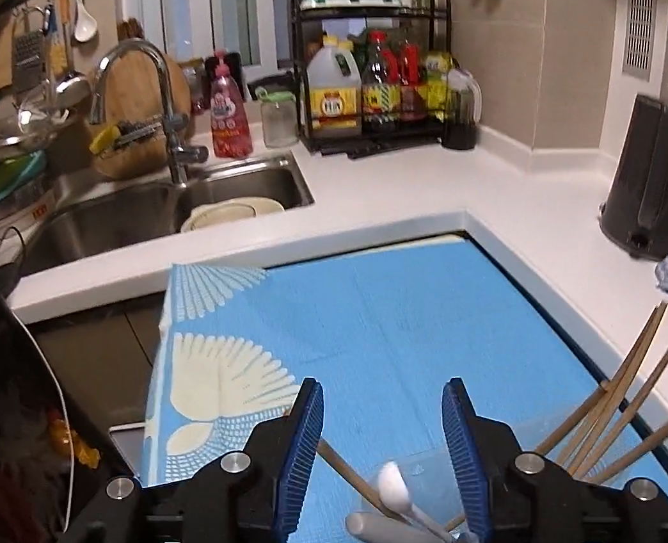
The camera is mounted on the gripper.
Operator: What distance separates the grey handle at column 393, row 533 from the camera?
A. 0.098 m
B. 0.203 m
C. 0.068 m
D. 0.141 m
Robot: D
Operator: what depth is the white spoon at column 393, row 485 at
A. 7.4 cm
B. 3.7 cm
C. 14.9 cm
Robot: C
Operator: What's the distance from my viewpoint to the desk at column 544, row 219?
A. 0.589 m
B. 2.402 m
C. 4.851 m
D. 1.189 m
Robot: A
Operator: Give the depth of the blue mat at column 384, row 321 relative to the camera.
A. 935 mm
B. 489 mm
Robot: B
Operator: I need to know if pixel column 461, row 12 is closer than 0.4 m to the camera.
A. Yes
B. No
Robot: B
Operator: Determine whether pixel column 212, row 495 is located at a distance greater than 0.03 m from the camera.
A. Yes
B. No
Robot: A
